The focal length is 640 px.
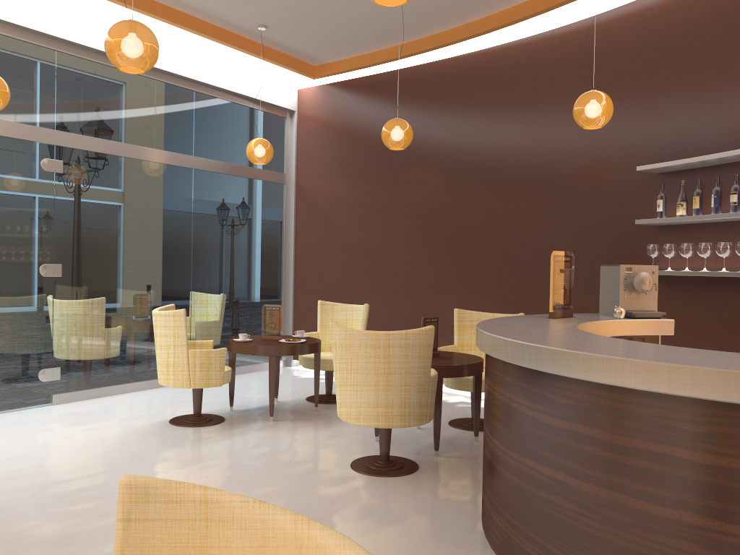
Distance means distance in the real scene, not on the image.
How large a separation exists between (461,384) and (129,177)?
4085 millimetres

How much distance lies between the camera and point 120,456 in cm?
459

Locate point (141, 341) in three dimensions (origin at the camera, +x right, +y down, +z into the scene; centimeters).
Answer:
(-248, 69, 696)

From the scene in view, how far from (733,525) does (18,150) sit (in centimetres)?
612

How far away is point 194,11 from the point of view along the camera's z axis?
662 cm

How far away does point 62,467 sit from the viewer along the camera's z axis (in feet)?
14.2

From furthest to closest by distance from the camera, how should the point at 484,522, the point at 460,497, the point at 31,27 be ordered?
1. the point at 31,27
2. the point at 460,497
3. the point at 484,522

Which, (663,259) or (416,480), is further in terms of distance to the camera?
(663,259)

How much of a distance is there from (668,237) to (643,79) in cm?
142

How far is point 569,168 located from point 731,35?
1764mm

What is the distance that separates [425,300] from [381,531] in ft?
14.2

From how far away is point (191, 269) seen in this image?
24.5 ft

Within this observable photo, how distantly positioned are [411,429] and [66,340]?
3482 millimetres

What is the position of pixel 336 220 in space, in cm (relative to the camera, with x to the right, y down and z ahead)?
(-44, -74, 835)

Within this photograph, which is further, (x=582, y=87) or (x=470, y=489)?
(x=582, y=87)

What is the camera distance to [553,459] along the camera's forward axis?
2.49 metres

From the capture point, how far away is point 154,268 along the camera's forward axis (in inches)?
278

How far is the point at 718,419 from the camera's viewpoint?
6.60 feet

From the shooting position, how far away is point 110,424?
216 inches

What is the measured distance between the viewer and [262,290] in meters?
8.43

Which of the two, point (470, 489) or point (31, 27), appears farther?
point (31, 27)

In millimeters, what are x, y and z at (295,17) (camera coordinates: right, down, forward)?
(-779, -2733, 6742)

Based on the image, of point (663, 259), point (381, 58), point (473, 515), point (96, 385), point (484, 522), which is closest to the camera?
point (484, 522)
